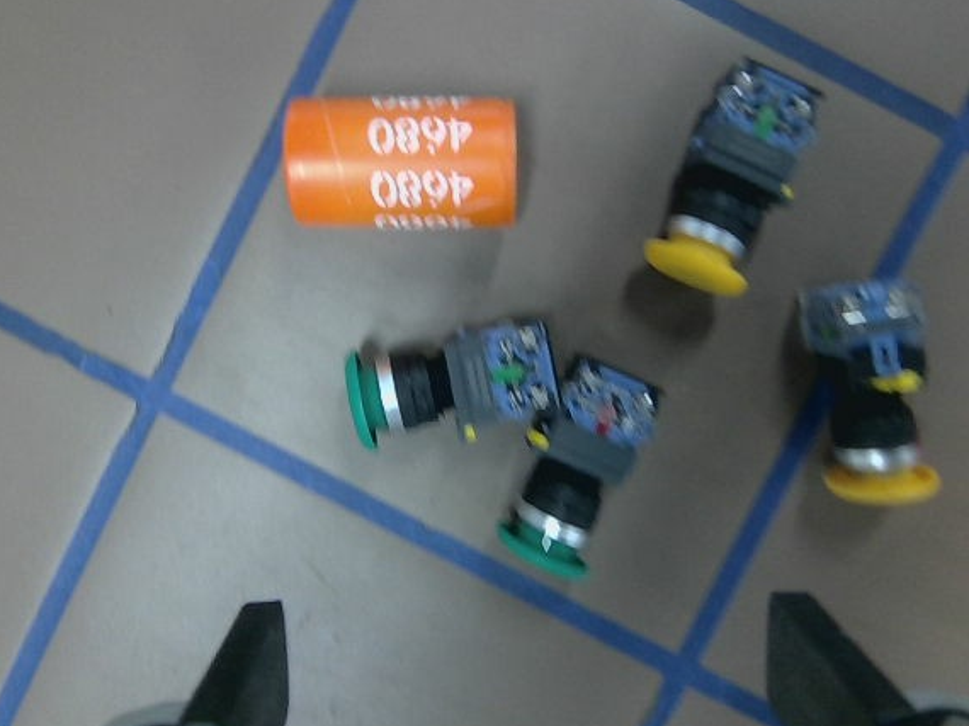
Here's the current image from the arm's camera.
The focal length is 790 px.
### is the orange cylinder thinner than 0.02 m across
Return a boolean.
false

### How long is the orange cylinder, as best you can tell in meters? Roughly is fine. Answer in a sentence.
In the real world, the longest dimension of the orange cylinder is about 0.08 m.

